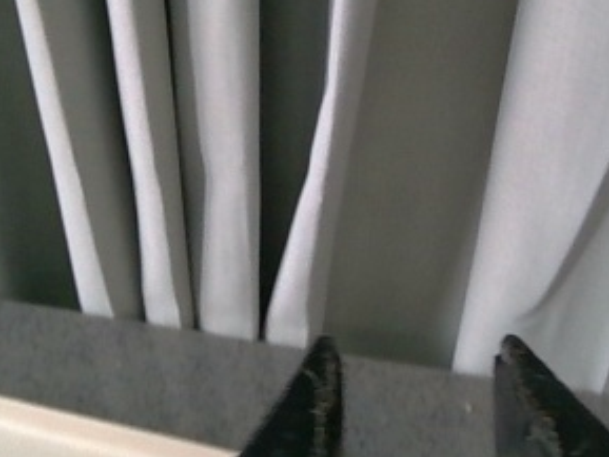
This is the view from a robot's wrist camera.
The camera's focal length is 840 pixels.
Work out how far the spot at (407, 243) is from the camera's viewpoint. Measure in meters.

0.436 m.

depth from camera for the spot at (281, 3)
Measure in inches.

14.1 in.

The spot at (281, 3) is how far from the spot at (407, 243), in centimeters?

14.6 cm.

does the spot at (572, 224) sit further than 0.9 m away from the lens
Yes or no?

No.

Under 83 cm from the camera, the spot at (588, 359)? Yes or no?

Yes.

